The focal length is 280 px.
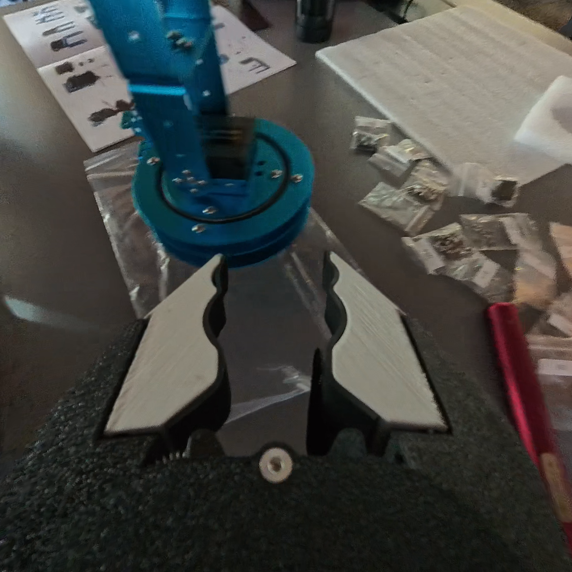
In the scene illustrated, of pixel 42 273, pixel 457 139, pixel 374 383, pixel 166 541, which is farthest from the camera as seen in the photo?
pixel 457 139

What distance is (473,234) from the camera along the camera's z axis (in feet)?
0.838

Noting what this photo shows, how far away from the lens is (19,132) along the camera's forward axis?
0.323m

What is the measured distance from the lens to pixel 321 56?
386 millimetres

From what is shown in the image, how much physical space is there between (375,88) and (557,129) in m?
0.193

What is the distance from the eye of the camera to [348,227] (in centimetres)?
26.1

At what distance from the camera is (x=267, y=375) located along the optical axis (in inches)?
7.94

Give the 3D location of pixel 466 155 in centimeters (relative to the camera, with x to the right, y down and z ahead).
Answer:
(18.6, -13.4, 29.6)

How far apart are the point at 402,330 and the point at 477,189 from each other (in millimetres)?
254

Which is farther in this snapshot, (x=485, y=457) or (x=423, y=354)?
(x=423, y=354)

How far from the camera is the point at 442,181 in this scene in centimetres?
28.4

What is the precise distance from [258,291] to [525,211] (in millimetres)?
257

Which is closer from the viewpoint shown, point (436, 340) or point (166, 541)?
point (166, 541)

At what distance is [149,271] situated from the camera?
0.240 metres

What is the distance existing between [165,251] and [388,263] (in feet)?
0.637

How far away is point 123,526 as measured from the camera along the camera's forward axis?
4.4 cm

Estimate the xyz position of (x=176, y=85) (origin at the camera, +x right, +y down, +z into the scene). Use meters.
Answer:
(-0.045, -0.083, 0.116)

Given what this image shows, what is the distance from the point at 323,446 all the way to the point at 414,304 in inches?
4.92

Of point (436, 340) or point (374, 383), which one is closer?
point (374, 383)

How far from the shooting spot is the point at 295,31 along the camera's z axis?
0.423 metres

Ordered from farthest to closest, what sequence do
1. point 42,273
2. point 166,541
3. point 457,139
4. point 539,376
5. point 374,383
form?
point 457,139 → point 42,273 → point 539,376 → point 374,383 → point 166,541

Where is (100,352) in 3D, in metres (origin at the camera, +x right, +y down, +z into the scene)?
(-0.139, 0.050, 0.209)

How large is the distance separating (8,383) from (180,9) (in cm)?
25.8
